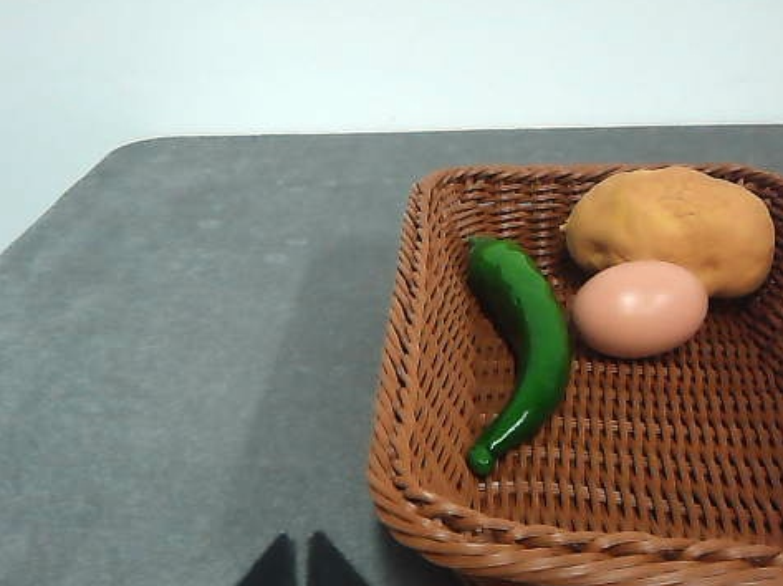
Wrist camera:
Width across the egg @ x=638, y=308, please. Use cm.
6
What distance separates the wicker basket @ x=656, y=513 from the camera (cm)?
27
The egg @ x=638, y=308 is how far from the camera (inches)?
13
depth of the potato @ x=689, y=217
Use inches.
14
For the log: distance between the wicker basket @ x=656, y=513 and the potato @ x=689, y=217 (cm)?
16
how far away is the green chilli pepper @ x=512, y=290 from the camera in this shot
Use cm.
35
